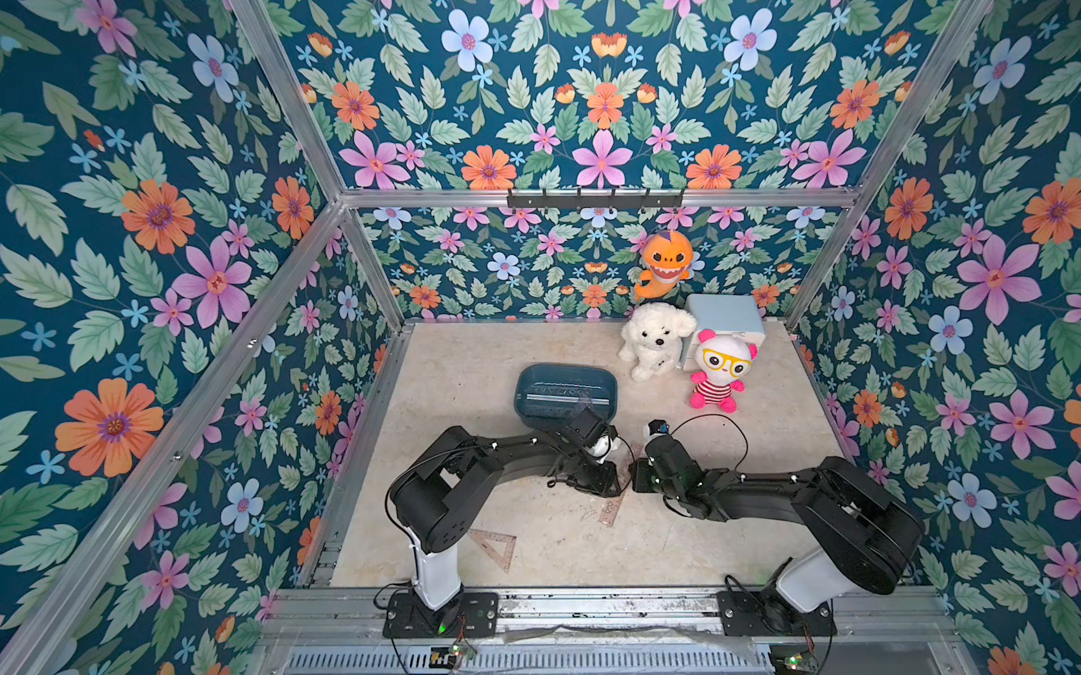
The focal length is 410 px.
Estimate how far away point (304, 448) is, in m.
0.88
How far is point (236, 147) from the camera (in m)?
0.69
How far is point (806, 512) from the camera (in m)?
0.48
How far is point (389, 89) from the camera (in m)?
0.79
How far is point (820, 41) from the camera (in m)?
0.73
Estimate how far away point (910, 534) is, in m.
0.46
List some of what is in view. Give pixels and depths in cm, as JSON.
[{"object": "brown triangle ruler", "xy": [481, 537], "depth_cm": 84.7}, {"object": "white plush dog", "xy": [653, 333], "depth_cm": 96.7}, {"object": "pink white plush doll", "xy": [724, 361], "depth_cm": 94.3}, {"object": "orange plush monster", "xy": [668, 255], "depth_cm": 98.6}]
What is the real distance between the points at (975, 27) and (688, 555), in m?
1.06
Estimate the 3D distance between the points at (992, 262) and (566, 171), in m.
0.79
